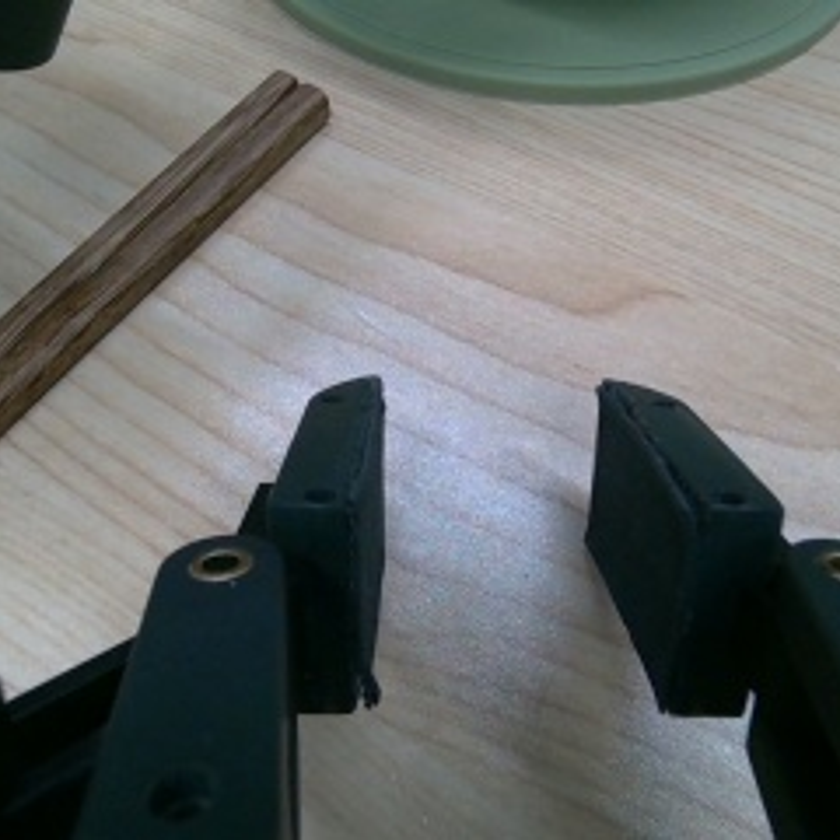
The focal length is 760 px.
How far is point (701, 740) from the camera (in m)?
0.097
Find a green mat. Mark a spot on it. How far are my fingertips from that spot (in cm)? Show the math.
Where the fingertips would meet: at (489, 463), depth ≈ 11.2 cm
Green mat: at (565, 43), depth ≈ 16.3 cm
Ahead = object depth − fingertip depth = 16.3 − 11.2 = 5.1 cm
Right of the fingertips ≈ 2.0 cm
Down from the fingertips ≈ -8.7 cm
Total distance = √(ahead² + right² + down²) = √(5.1² + 2.0² + (-8.7)²) = 10.3 cm
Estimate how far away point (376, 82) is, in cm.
16.2
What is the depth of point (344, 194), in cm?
14.5
